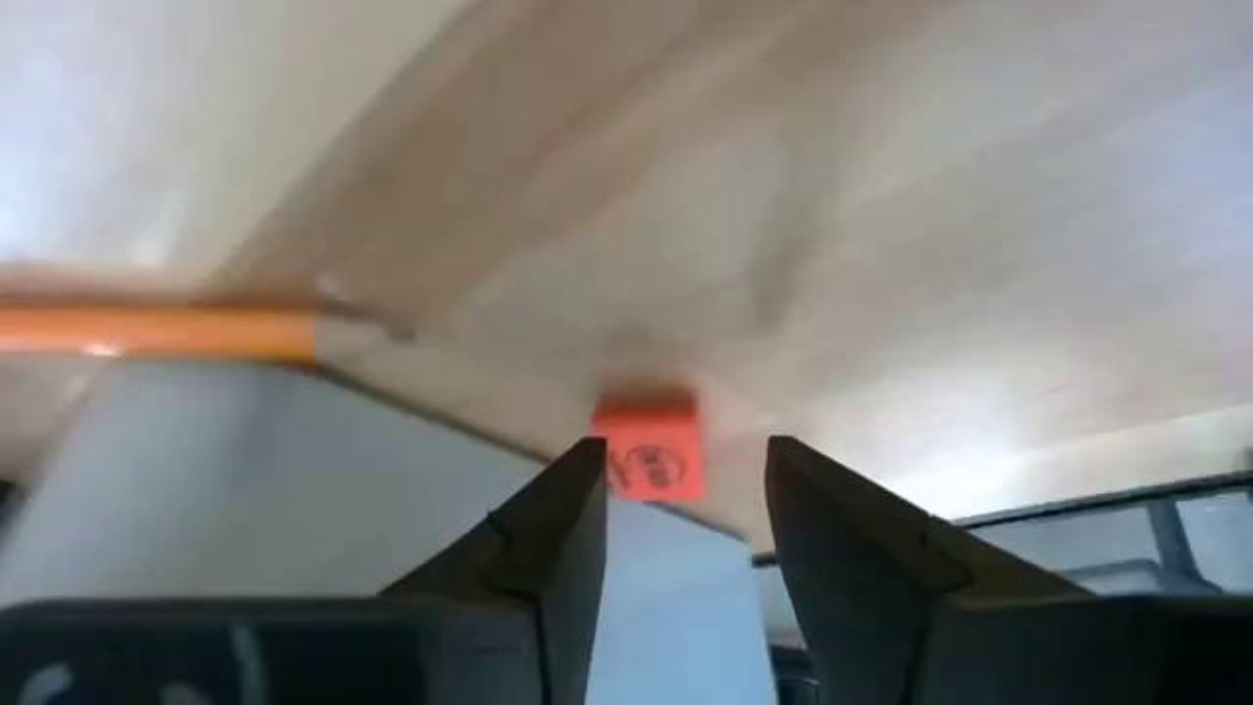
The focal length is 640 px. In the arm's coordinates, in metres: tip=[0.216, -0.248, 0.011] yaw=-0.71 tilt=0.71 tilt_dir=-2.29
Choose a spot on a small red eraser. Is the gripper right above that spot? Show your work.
Small red eraser: at (647, 439)
Spot straight below the gripper: (688, 423)
Error right in the image ≈ -0.007 m
Error up in the image ≈ -0.004 m
Image right, in the arm's axes = (cos(yaw), sin(yaw)) = (cos(-0.71), sin(-0.71)) = (0.758, -0.652)
Image up, in the arm's axes = (-sin(yaw), cos(yaw)) = (0.652, 0.758)
Move = error right × image right + error up × image up = -0.007 × (0.758, -0.652) + (-0.004) × (0.652, 0.758) = (-0.008, 0.002) m
Target = tip + move = (0.216, -0.248) + (-0.008, 0.002) = (0.208, -0.246) m
Distance to move = √((-0.008)² + 0.002²) = 0.008 m
Lined up (within 0.02 m)? 0.008 < 0.02, so yes
